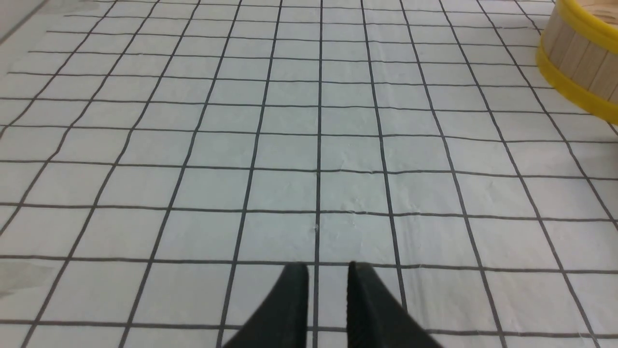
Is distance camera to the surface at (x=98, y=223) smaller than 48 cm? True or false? true
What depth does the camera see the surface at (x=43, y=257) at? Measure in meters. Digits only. 0.263
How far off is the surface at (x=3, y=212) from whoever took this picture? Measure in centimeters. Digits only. 28.7
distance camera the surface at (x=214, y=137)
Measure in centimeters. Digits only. 34.3
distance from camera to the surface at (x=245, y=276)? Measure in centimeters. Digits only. 25.5
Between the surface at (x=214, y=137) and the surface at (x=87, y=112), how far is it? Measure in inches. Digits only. 4.5
